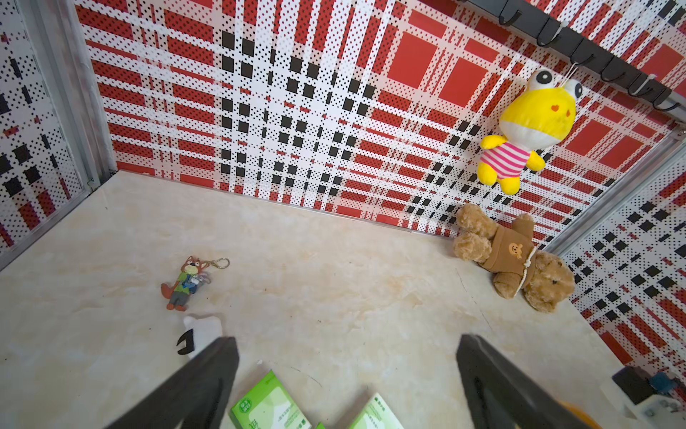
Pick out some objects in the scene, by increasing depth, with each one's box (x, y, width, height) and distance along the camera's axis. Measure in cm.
1. green box: [231, 371, 81, 58], 26.3 cm
2. white and black toy: [177, 316, 46, 43], 29.4 cm
3. fox keychain: [161, 256, 69, 55], 35.1 cm
4. black hook rack: [461, 0, 211, 106], 37.2 cm
5. yellow plush toy: [477, 69, 106, 126], 42.1 cm
6. brown teddy bear: [453, 203, 122, 109], 56.7 cm

